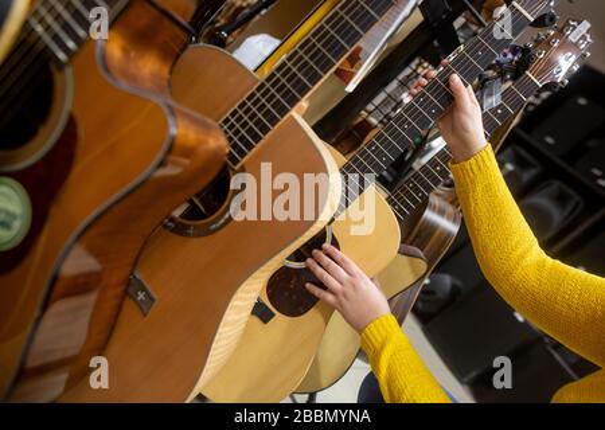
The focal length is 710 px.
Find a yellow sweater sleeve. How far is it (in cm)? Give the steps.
Position in the image: (398, 364)
Opposite edges: (370, 324), (425, 402)
Size in the image = √((425 − 370)² + (402 − 324)²) = 95 px
Real size ≈ 15.7 cm
Depth = focal length × real size / size in the image = 710 × 15.7 / 95 = 117.3 cm
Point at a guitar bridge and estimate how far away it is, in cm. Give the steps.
Position in the image: (140, 293)
Opposite edges: (131, 274), (149, 311)
Size in the image = √((149 − 131)² + (311 − 274)²) = 41 px
Real size ≈ 6.4 cm
Depth = focal length × real size / size in the image = 710 × 6.4 / 41 = 110.8 cm
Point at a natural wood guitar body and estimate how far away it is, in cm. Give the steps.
Position in the image: (211, 260)
Opposite edges: (152, 399), (254, 77)
Size in the image = √((254 − 152)² + (399 − 77)²) = 338 px
Real size ≈ 52.8 cm
Depth = focal length × real size / size in the image = 710 × 52.8 / 338 = 110.9 cm
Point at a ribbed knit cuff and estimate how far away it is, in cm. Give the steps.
Position in the image: (475, 167)
Opposite edges: (455, 178), (495, 156)
Size in the image = √((495 − 455)² + (178 − 156)²) = 46 px
Real size ≈ 7.6 cm
Depth = focal length × real size / size in the image = 710 × 7.6 / 46 = 117.3 cm
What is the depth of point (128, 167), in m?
0.98
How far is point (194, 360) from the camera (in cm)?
109.9
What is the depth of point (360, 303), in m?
1.27
